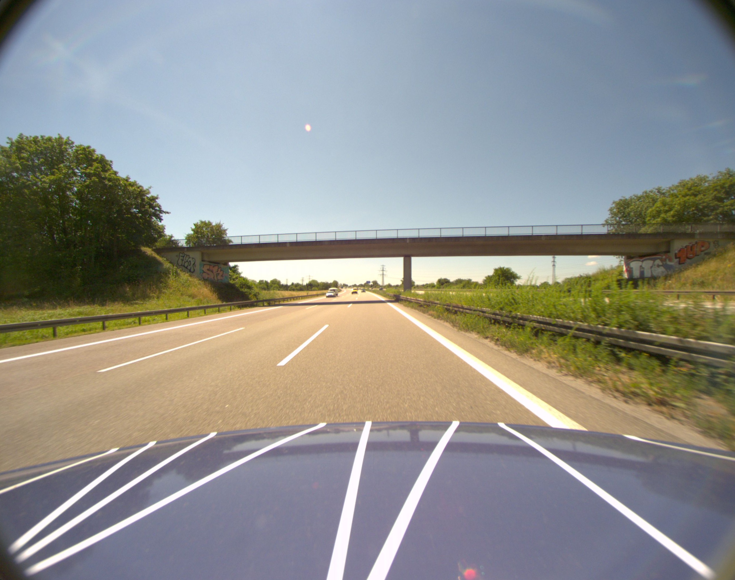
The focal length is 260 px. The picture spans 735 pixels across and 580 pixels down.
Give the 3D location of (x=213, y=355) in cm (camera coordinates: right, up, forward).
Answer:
(-424, -172, 702)

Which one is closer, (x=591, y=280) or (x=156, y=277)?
(x=156, y=277)

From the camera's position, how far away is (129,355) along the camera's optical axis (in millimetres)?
7443

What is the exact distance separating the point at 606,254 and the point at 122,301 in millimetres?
50210

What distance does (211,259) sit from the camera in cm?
3443

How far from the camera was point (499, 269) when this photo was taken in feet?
172

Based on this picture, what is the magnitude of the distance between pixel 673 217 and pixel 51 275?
74.2m

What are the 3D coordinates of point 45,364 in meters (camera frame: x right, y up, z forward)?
(-8.57, -1.90, 6.84)

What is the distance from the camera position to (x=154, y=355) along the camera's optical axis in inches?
290

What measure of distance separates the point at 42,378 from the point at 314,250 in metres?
27.9

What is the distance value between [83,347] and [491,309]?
14121 millimetres

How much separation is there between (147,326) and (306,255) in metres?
19.9

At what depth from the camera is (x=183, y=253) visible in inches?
1298

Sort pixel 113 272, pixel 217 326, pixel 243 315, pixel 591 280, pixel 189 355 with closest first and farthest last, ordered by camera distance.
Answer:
pixel 189 355
pixel 217 326
pixel 243 315
pixel 113 272
pixel 591 280

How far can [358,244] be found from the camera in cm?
2961

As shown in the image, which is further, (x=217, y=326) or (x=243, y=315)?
(x=243, y=315)

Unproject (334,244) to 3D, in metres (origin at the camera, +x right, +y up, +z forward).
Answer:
(-4.03, 5.59, 30.02)

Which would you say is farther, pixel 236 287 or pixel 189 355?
pixel 236 287

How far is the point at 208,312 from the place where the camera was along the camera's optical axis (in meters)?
24.1

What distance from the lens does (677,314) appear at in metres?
3.74

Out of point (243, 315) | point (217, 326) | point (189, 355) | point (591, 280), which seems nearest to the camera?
point (189, 355)

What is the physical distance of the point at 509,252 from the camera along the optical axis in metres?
29.6

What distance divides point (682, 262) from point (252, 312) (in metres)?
41.6
